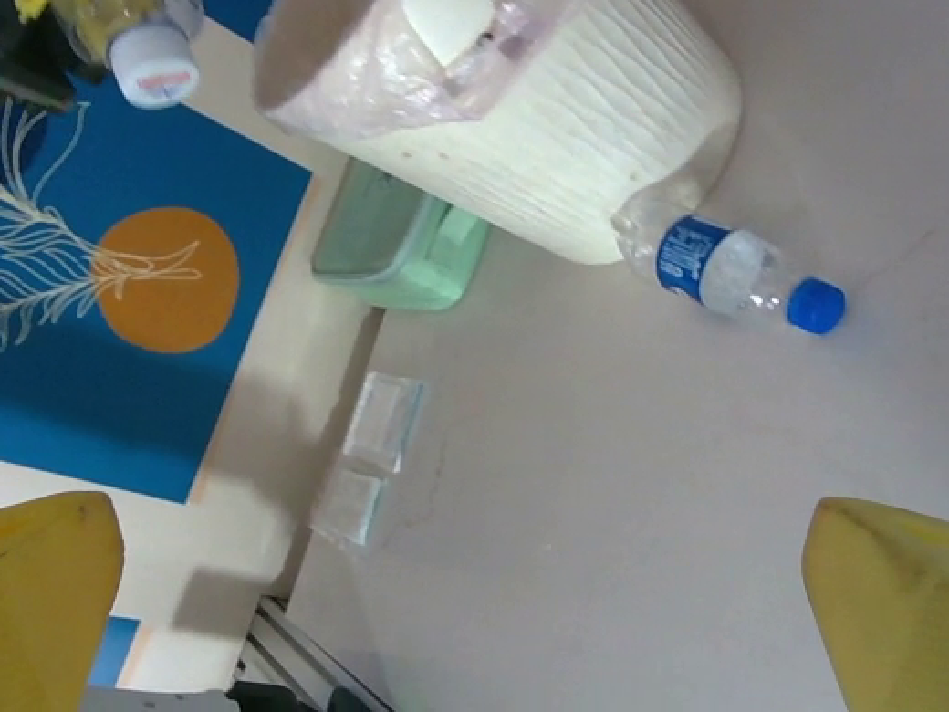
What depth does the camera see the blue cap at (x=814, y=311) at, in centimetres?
It's 40.9 cm away.
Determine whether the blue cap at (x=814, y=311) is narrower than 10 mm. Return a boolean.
false
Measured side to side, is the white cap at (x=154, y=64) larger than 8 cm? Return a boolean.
false
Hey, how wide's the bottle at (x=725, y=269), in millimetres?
53 mm
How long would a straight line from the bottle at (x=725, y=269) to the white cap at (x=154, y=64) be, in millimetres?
Somewhere around 343 mm.
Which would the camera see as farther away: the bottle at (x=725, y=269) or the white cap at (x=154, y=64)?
Farther: the bottle
